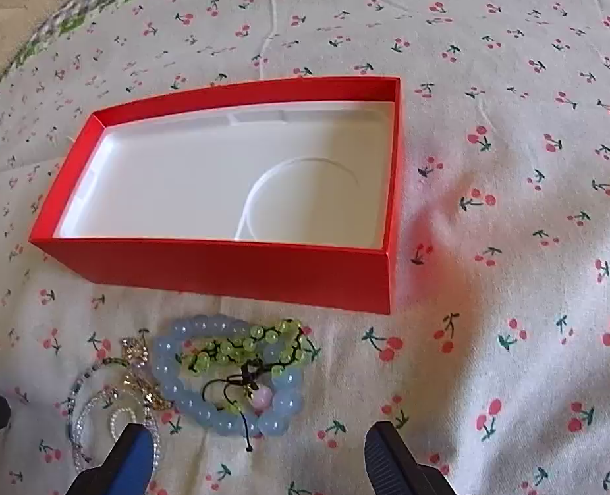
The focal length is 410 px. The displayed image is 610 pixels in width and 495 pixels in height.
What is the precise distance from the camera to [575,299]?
145mm

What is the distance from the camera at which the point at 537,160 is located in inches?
7.53

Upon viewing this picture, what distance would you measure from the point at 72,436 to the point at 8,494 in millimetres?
68

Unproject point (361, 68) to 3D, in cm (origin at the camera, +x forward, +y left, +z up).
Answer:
(24.6, -3.8, 11.8)

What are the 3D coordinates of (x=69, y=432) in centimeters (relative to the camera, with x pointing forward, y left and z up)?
(18.1, 13.1, -9.9)

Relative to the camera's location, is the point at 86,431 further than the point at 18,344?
No

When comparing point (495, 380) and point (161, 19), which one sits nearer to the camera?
point (495, 380)

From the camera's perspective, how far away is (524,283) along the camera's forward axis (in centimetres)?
15.2

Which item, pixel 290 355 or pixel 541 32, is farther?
pixel 541 32

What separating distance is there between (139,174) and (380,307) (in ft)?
0.461

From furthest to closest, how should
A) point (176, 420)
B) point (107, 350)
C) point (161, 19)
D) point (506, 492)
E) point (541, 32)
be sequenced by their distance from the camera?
point (161, 19) → point (541, 32) → point (107, 350) → point (176, 420) → point (506, 492)

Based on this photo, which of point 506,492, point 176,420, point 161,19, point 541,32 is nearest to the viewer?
point 506,492

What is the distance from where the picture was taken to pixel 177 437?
170 mm

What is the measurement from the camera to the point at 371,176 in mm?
168

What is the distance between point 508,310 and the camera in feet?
0.485

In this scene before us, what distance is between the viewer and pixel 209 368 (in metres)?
0.180

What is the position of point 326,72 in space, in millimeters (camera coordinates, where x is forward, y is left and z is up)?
(251, -16, 117)

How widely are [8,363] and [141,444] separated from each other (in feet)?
0.613

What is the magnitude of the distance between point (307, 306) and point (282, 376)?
34mm

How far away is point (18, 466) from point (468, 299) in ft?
0.864

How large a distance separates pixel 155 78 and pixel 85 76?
0.128 meters

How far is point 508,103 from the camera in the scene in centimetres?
21.0

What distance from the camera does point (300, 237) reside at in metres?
0.165
